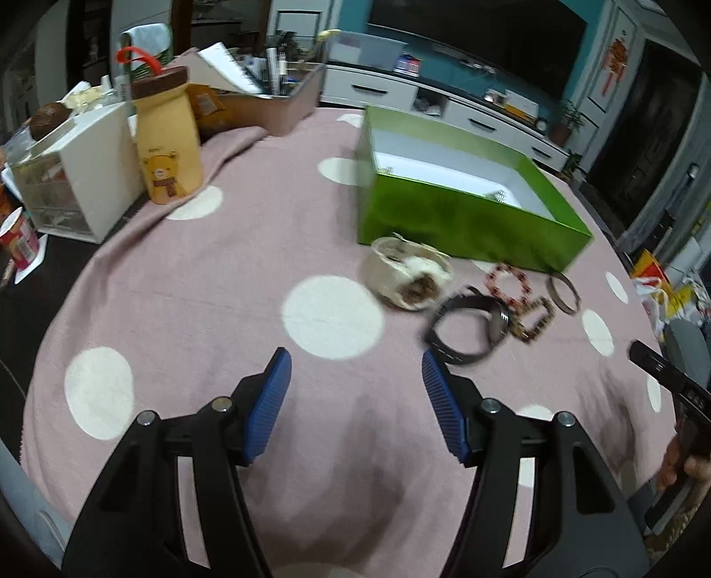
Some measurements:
How far away from the viewer does the green box located at <467, 218> sit? Answer in a sentence.
=> From the lens, the green box located at <467, 218> is about 21.8 centimeters away.
From where this photo was taken, how far away is the yellow bear bottle? Answer in a sentence.
=> Along the camera's viewing axis, the yellow bear bottle is 18.5 centimeters out.
Need depth of the point at <153, 110> from the camera. Answer in a sentence.
=> Relative to the camera, the point at <153, 110> sits at a depth of 15.7 centimeters.
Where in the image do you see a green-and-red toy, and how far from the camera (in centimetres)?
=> I can't spot any green-and-red toy.
